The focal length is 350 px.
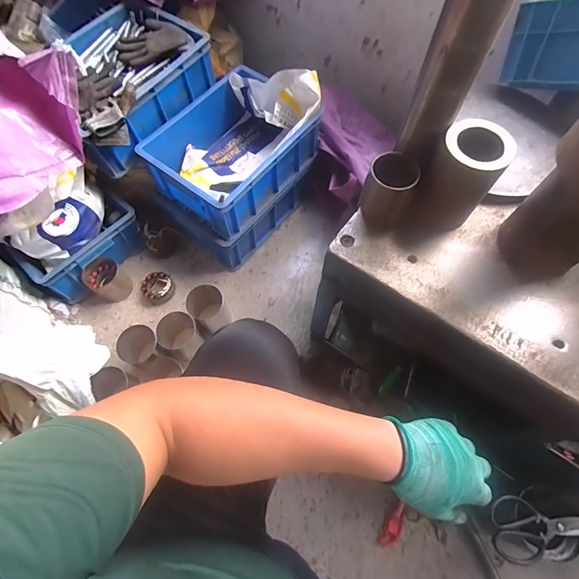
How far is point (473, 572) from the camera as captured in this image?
740 millimetres

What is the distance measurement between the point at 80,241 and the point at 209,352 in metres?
0.650

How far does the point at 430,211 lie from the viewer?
1.727ft

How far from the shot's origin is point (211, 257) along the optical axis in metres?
1.072

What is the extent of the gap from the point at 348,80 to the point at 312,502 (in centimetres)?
123.6

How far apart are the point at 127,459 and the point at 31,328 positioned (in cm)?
65.0

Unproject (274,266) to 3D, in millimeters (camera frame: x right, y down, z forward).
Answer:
(-43, -70, 1040)

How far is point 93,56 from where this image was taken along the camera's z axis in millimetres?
907

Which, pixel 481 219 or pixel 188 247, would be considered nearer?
pixel 481 219

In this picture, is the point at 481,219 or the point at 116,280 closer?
the point at 481,219

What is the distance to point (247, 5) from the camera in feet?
3.700

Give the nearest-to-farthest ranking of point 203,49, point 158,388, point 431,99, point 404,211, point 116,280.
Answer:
point 158,388
point 431,99
point 404,211
point 203,49
point 116,280

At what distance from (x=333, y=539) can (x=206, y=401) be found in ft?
2.063

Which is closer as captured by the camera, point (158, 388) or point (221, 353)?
point (158, 388)

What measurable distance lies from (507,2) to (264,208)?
67.1cm

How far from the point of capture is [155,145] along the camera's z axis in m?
0.886

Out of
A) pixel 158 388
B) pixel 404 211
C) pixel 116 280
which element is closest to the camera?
pixel 158 388

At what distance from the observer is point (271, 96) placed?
0.928 meters

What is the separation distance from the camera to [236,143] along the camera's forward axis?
3.329ft

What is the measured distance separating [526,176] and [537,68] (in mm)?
196

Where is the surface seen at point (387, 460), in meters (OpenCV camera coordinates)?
(0.100, 0.175, 0.358)

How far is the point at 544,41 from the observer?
57.6 cm

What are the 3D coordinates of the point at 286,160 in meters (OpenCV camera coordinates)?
(-0.007, -0.328, 0.892)
